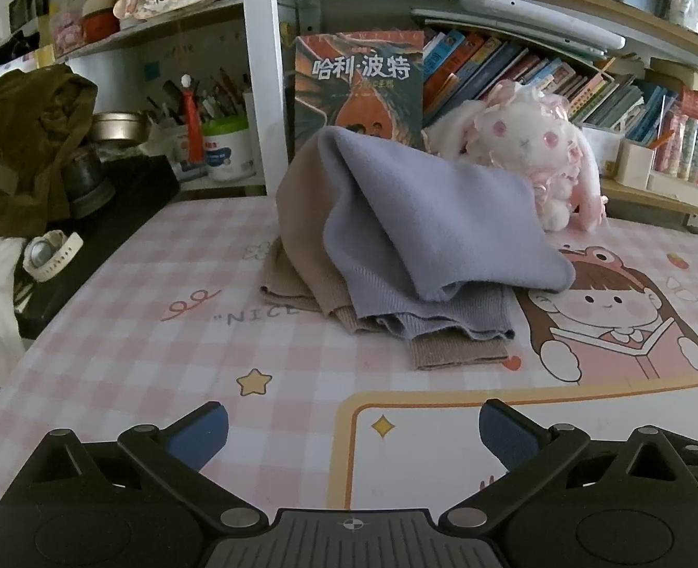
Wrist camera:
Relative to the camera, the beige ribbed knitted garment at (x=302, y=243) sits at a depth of 354 millimetres.
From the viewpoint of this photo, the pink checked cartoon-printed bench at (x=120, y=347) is 301 millimetres away.
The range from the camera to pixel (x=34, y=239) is 377 millimetres.
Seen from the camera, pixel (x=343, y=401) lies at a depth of 252 millimetres.
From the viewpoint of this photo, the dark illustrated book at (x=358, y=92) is 439 millimetres away.
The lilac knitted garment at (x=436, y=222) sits 295 millimetres from the camera.
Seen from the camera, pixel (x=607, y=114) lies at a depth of 480 millimetres.
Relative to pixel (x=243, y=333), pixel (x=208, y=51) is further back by 361 millimetres.
